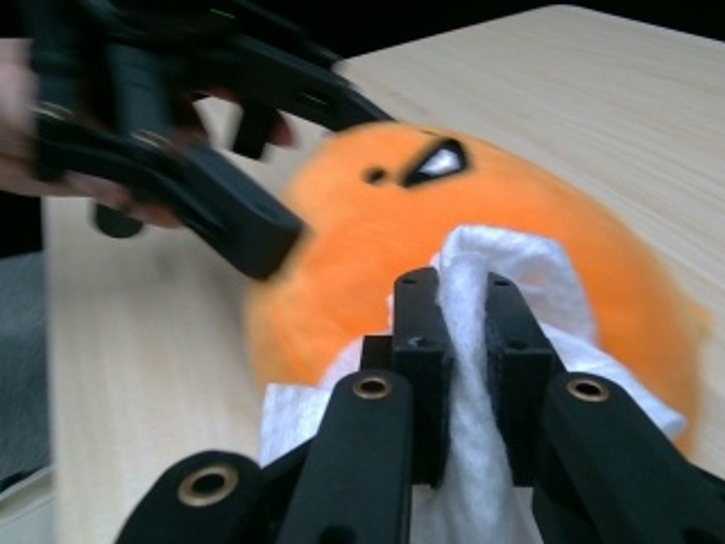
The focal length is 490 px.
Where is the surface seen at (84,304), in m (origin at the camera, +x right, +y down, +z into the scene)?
(-0.147, 0.018, 0.272)

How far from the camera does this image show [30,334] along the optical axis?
1.295 metres

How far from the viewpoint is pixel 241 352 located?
0.760ft

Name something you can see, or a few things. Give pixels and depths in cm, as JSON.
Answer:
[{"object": "wipe", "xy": [467, 350], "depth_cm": 8.5}]

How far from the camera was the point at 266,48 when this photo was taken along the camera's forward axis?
0.193 m

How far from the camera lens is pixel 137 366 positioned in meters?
0.235

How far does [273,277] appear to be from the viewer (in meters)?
0.119

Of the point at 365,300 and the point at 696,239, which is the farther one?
the point at 696,239

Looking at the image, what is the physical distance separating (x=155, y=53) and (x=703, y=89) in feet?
1.355

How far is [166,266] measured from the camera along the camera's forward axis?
28.9cm

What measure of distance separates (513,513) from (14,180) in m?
0.228

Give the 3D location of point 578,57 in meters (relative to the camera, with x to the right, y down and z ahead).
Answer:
(0.209, -0.207, 0.458)

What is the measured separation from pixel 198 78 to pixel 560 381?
6.91 inches

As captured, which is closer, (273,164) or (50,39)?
(50,39)

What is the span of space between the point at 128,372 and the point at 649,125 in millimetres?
368

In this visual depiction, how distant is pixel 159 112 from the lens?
14.7 cm

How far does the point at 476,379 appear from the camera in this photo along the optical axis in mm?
82

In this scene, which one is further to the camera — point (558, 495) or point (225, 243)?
point (225, 243)
